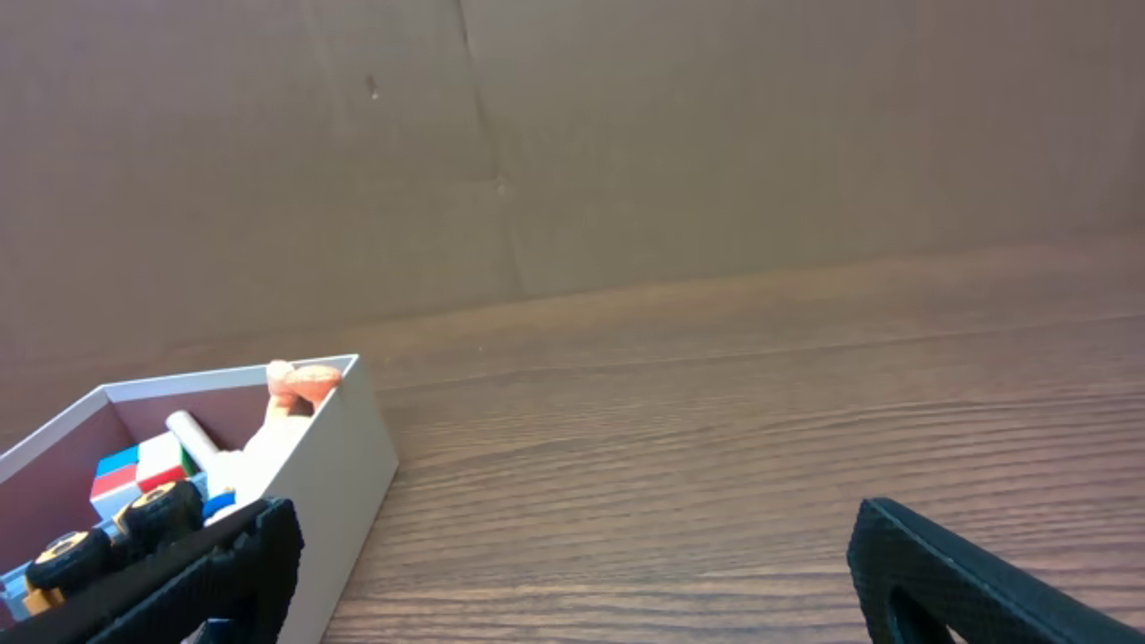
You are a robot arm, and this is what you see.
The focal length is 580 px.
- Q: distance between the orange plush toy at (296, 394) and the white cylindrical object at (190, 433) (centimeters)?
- ~9.5 cm
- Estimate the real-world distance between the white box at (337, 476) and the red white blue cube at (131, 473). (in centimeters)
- ~15.8 cm
